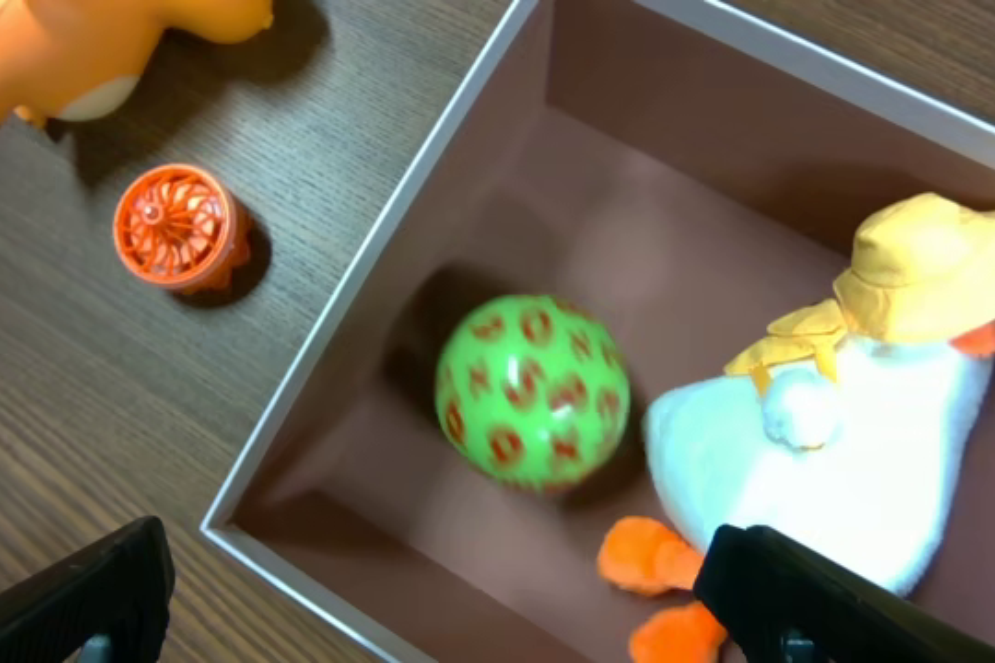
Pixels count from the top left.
Prompt: Which side of the box at [662, 157] do I nudge, right or left, so it ends up closer to the middle of the image?
Response: right

Prompt: Want the white duck at [806, 444] closer to the image centre? Push it from which side, left or right?
Response: right

Prompt: The arm must reach the green ball at [531, 378], starting from the white duck at [806, 444]; which direction across the image is that, right or left?
Response: left

